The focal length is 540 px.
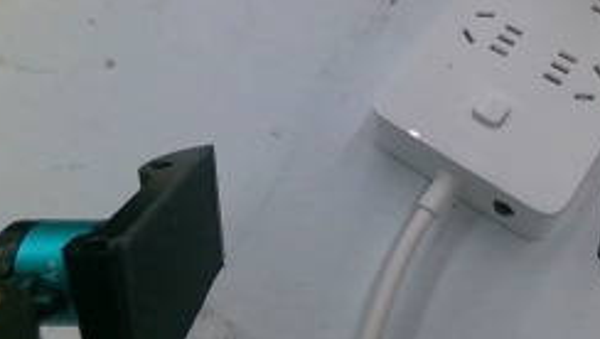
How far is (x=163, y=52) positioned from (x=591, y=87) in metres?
0.21

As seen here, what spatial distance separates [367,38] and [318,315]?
0.14 m

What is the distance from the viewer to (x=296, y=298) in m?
0.22

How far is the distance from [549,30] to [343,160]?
105 mm

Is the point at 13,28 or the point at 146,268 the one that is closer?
the point at 146,268

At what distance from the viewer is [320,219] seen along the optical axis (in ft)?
0.76

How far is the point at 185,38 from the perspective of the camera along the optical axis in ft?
0.94

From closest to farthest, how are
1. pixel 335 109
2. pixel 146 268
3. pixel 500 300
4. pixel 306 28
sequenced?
pixel 146 268 → pixel 500 300 → pixel 335 109 → pixel 306 28

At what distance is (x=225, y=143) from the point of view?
0.26 metres

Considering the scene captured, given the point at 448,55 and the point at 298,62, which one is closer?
the point at 448,55

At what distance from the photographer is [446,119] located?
20.6 cm

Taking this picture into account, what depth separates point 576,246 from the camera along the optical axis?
0.20 m

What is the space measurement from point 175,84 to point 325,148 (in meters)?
0.09

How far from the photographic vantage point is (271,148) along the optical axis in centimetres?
25.0

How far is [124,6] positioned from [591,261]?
267 millimetres

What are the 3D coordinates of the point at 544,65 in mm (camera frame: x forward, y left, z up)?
(209, -100, 43)

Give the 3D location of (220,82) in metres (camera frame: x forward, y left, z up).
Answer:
(0.271, 0.039, 0.043)

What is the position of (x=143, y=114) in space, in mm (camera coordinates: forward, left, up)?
(271, 75, 27)

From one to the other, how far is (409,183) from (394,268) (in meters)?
0.04

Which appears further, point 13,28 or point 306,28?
point 13,28

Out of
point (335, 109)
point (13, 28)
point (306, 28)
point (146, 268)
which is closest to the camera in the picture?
point (146, 268)

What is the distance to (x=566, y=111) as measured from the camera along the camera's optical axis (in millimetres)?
199

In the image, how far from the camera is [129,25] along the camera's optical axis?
0.976 ft
